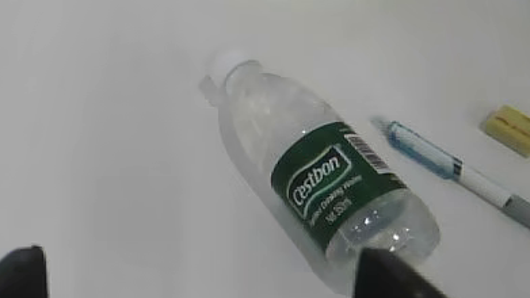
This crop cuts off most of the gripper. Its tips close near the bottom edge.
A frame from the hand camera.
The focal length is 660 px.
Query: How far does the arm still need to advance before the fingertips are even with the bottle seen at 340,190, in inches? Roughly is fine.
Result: 8
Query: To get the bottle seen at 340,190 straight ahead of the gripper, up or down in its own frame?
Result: down
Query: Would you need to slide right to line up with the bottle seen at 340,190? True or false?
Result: true
